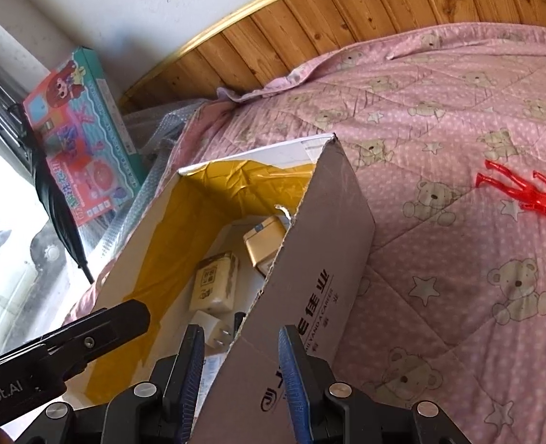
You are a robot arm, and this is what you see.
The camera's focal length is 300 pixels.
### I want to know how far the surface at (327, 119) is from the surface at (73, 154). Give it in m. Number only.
0.698

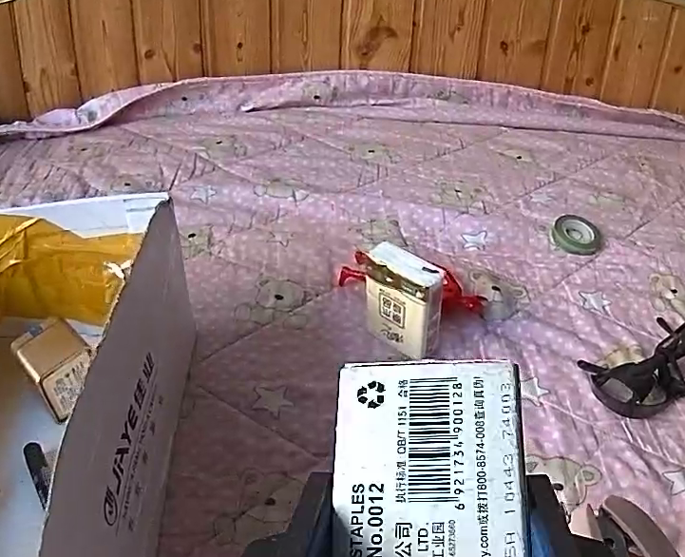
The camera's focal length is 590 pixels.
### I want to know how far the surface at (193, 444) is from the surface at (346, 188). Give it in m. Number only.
0.337

